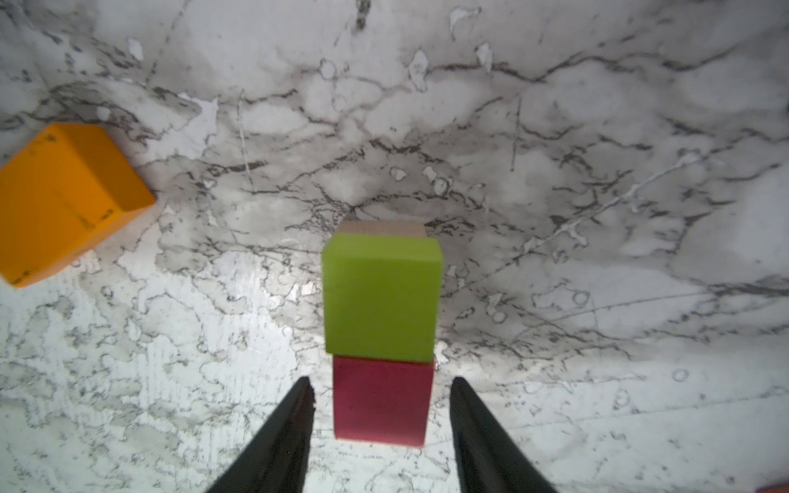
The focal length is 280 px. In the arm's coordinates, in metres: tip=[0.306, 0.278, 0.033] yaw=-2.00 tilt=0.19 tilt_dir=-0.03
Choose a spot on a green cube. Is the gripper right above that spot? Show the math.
Green cube: pixel (381, 299)
Going straight down, the gripper lands at: (380, 394)
Gap right in the picture: about 0.001 m
Gap up in the picture: about 0.041 m
Picture right, in the arm's axes = (cos(yaw), sin(yaw)) = (cos(-2.00), sin(-2.00)) = (-0.416, -0.909)
Picture up, in the arm's axes = (-sin(yaw), cos(yaw)) = (0.909, -0.416)
Move = gap right * picture right + gap up * picture up = 0.001 * (-0.416, -0.909) + 0.041 * (0.909, -0.416) = (0.037, -0.018) m
New position = tip + move = (0.306, 0.278) + (0.037, -0.018) = (0.343, 0.260) m
Length of the move = sqrt(0.037^2 + (-0.018)^2) = 0.041 m
Lined up (within 0.02 m)? 0.041 >= 0.02, so no
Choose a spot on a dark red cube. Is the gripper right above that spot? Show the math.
Dark red cube: pixel (381, 399)
Going straight down, the gripper lands at: (380, 394)
Gap right in the picture: about 0.001 m
Gap up in the picture: about 0.009 m
Picture right, in the arm's axes = (cos(yaw), sin(yaw)) = (cos(-2.00), sin(-2.00)) = (-0.416, -0.909)
Picture up, in the arm's axes = (-sin(yaw), cos(yaw)) = (0.909, -0.416)
Move = gap right * picture right + gap up * picture up = 0.001 * (-0.416, -0.909) + 0.009 * (0.909, -0.416) = (0.008, -0.005) m
New position = tip + move = (0.306, 0.278) + (0.008, -0.005) = (0.314, 0.273) m
Length of the move = sqrt(0.008^2 + (-0.005)^2) = 0.009 m
Lined up (within 0.02 m)? 0.009 < 0.02, so yes
